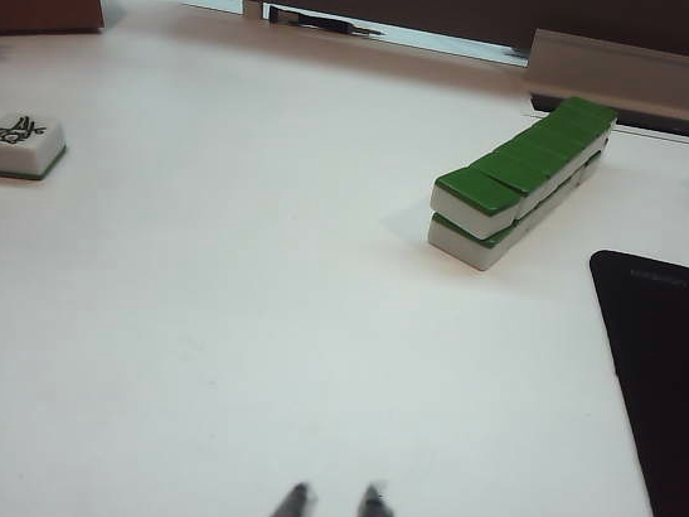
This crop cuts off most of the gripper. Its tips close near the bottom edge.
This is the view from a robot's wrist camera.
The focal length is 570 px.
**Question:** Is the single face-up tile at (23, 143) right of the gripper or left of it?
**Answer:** Left.

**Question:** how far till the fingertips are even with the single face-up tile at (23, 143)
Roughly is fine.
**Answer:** Around 0.27 m.

